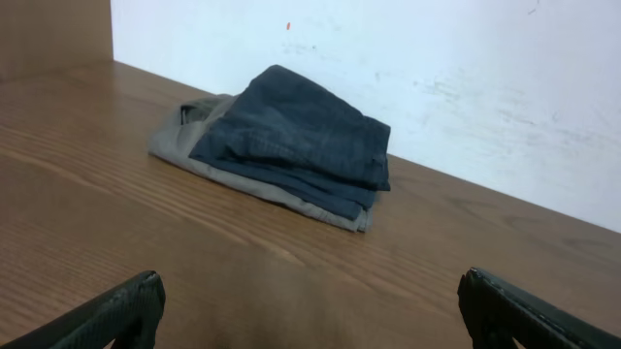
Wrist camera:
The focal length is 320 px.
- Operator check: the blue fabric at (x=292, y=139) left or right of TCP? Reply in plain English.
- The blue fabric at (x=292, y=139) is positioned to the gripper's left.
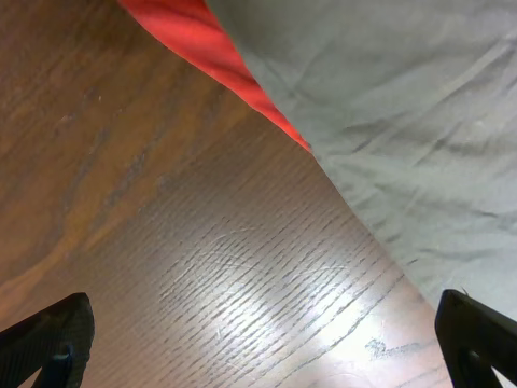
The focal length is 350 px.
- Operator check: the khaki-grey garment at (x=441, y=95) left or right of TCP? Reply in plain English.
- The khaki-grey garment at (x=441, y=95) is positioned to the gripper's right.
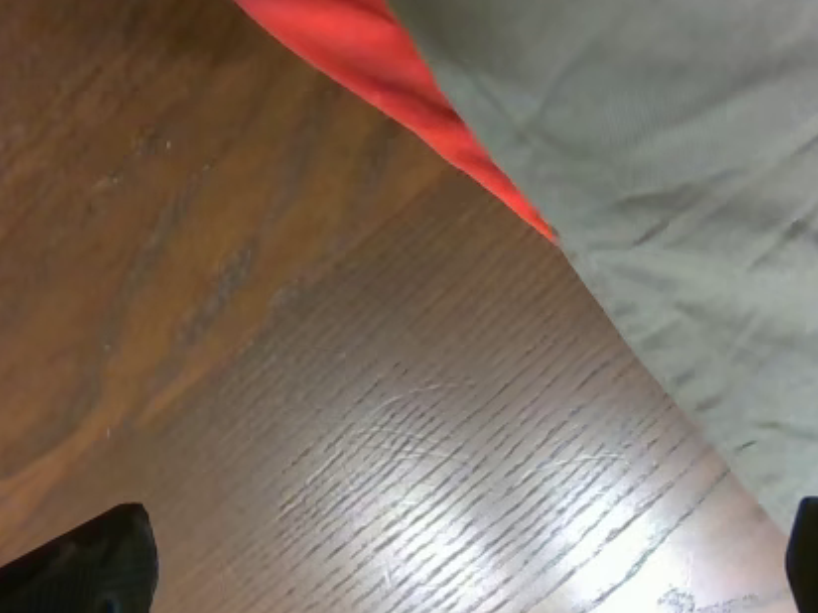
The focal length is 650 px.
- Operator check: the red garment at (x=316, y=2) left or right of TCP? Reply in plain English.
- The red garment at (x=316, y=2) is positioned to the gripper's left.
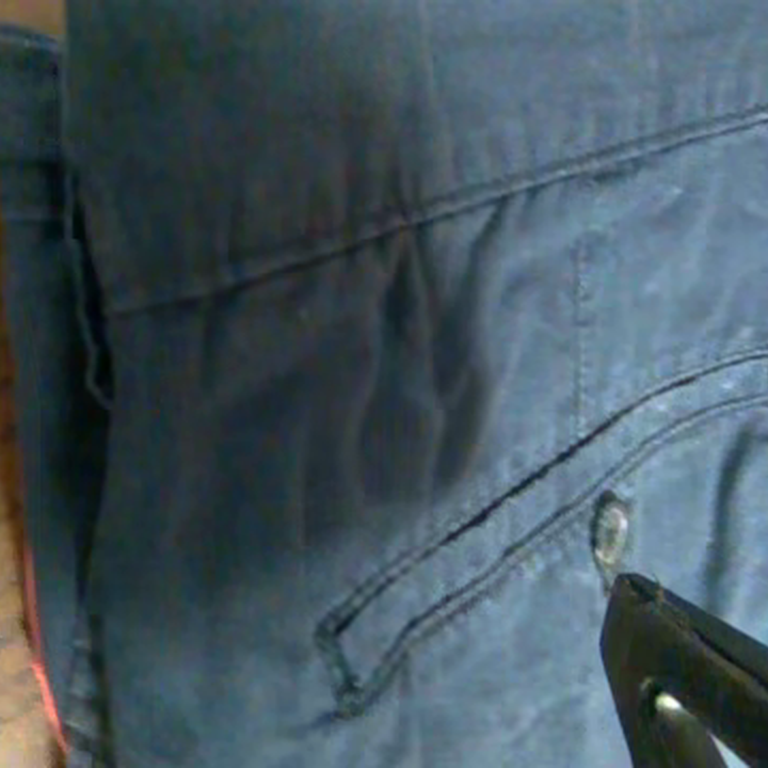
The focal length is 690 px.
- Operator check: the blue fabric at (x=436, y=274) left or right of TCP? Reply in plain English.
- The blue fabric at (x=436, y=274) is positioned to the gripper's right.
